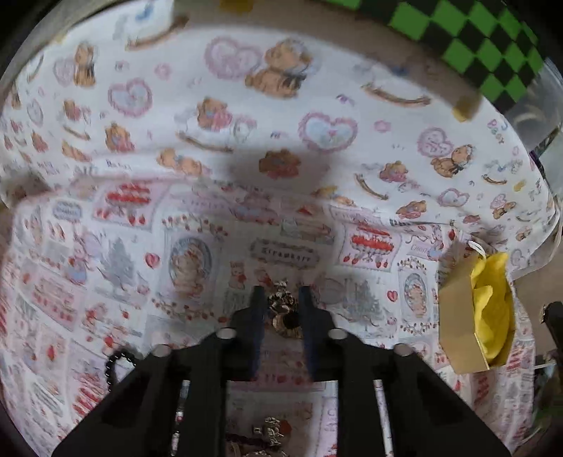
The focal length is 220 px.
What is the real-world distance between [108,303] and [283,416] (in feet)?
0.435

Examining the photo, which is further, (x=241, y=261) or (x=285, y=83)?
(x=241, y=261)

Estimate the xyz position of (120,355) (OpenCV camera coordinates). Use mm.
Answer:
(-98, 72, 88)

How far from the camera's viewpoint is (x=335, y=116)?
10.8 centimetres

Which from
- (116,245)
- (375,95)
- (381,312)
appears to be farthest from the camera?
(381,312)

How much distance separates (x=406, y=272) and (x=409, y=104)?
5.12 inches

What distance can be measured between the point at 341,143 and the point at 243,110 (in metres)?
0.065

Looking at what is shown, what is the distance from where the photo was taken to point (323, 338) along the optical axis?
81 millimetres

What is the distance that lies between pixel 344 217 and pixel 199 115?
0.407ft

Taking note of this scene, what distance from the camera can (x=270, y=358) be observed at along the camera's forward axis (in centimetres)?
11.4

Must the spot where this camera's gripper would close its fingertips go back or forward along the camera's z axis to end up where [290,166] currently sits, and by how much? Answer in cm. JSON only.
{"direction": "forward", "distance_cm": 2.1}

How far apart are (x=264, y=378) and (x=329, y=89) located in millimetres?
165

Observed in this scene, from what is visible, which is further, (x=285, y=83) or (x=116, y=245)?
(x=116, y=245)

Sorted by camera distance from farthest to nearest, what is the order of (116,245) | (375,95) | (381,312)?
(381,312)
(116,245)
(375,95)

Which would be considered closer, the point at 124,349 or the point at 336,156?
the point at 124,349

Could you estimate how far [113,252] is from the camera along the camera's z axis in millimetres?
113

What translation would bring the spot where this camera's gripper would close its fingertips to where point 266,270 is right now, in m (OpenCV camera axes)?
(-0.009, -0.013, 0.005)

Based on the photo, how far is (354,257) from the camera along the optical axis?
14.5 cm

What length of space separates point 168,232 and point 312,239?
9.1cm

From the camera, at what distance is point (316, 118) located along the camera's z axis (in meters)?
0.111

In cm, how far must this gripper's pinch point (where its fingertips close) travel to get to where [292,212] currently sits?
5.4

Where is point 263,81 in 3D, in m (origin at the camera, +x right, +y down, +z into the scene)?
(-0.009, -0.082, 0.092)

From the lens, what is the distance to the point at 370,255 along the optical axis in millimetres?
148

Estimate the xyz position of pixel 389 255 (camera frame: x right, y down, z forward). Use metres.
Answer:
(0.084, 0.015, 0.153)

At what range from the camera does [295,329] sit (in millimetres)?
126

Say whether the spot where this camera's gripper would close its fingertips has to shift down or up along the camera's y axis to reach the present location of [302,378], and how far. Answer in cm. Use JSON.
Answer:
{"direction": "down", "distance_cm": 5.1}

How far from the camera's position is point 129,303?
0.108 meters
